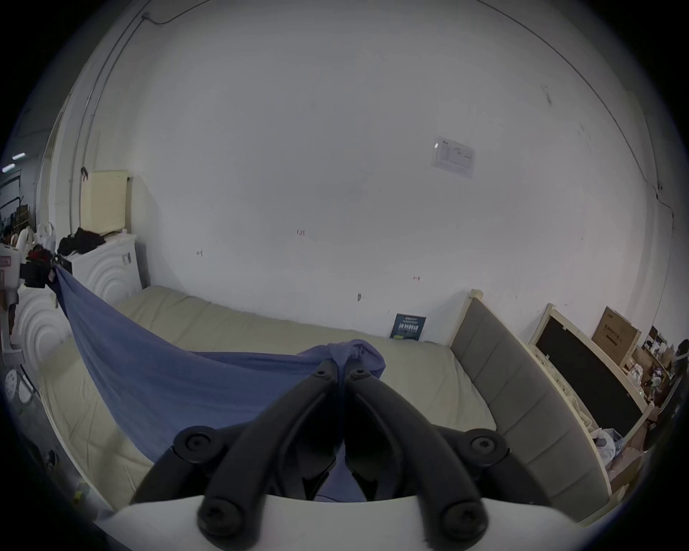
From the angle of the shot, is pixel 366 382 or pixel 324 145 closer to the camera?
pixel 366 382

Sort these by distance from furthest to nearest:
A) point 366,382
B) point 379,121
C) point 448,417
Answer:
1. point 379,121
2. point 448,417
3. point 366,382

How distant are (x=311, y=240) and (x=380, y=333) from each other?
63.1cm

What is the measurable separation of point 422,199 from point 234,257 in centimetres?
102.1

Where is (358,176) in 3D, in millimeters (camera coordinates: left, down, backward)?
(-63, -454, -859)

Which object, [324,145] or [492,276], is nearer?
[324,145]

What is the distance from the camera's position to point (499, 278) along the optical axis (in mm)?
945

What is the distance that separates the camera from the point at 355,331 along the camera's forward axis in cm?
110.2

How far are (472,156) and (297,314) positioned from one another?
4.109 feet

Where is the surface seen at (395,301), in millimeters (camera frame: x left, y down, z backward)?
(-267, 137, -1045)

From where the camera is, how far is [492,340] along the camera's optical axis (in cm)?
68.4

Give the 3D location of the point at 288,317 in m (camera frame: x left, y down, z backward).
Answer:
(0.317, 0.234, -1.111)

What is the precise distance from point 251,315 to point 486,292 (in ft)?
4.319

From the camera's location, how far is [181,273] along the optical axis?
107.8 cm

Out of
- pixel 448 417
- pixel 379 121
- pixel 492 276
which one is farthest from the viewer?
pixel 492 276

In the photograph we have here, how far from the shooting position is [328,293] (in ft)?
3.449

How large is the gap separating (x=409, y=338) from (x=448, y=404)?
507 mm

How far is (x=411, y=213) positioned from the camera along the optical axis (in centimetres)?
89.8

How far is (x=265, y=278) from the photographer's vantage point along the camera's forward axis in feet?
3.431

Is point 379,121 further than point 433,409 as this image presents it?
Yes

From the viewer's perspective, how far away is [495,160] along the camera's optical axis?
29.55 inches

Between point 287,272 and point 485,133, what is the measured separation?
1287 millimetres

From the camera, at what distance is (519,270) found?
0.916 meters
